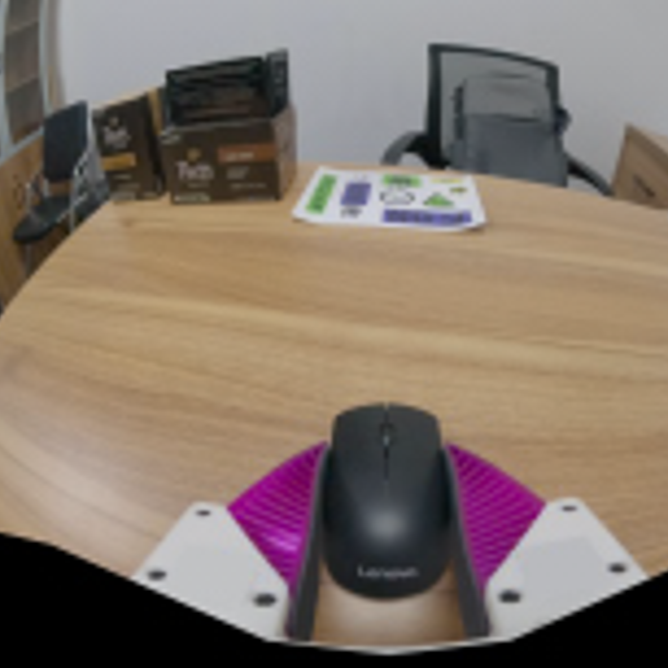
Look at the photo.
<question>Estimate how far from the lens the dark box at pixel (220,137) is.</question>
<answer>approximately 36.3 centimetres</answer>
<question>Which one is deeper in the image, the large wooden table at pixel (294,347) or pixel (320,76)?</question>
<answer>pixel (320,76)</answer>
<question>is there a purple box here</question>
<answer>no</answer>
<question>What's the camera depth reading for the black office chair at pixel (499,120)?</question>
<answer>approximately 83.4 centimetres</answer>
